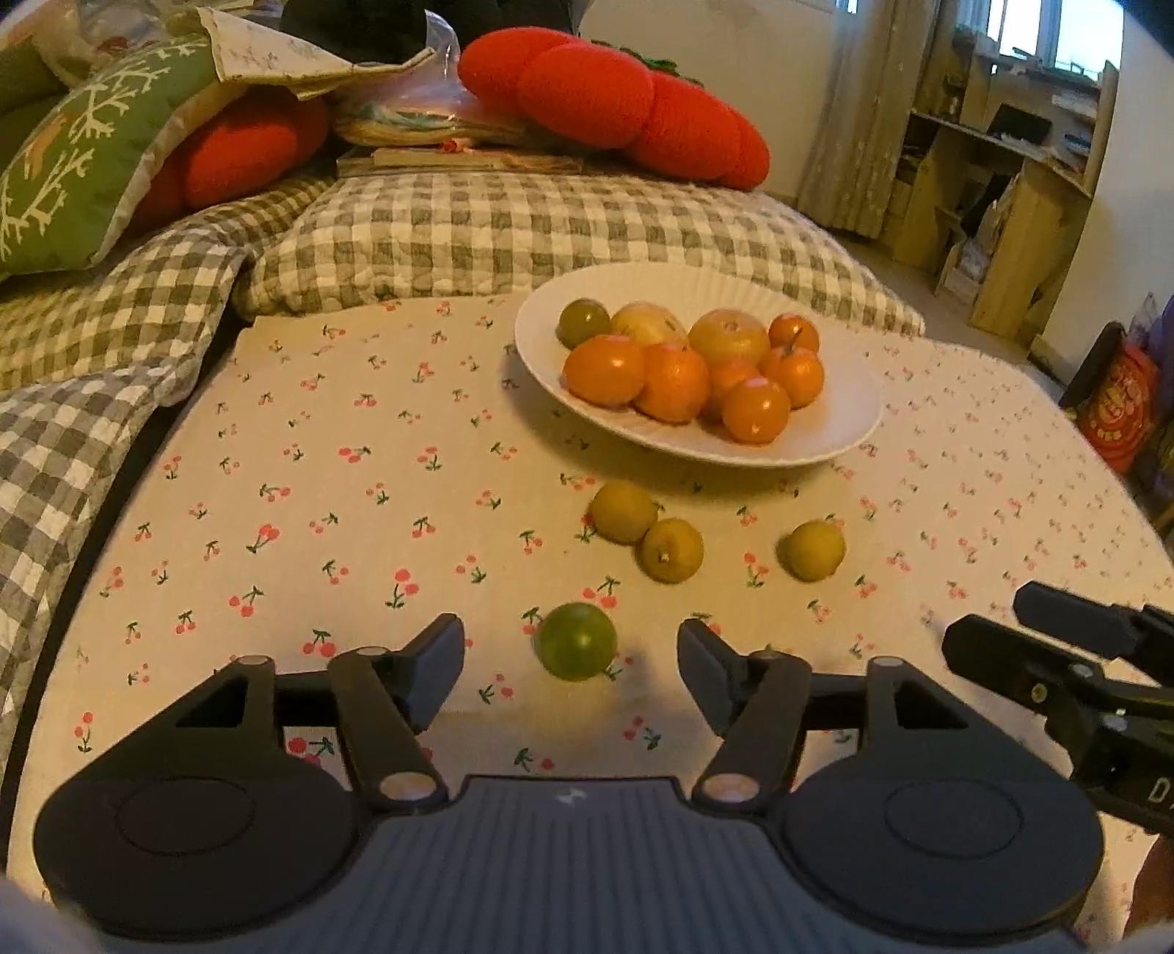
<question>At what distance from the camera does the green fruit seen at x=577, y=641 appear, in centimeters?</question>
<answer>Approximately 18.3 cm</answer>
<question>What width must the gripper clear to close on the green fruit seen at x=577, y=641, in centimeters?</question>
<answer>Approximately 2.9 cm</answer>
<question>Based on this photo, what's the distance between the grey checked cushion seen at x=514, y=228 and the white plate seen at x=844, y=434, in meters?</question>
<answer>Approximately 0.276 m</answer>
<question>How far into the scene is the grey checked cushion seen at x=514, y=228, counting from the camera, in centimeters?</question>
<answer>Approximately 37.1 cm</answer>
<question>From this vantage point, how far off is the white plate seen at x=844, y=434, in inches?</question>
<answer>Approximately 9.7 in</answer>
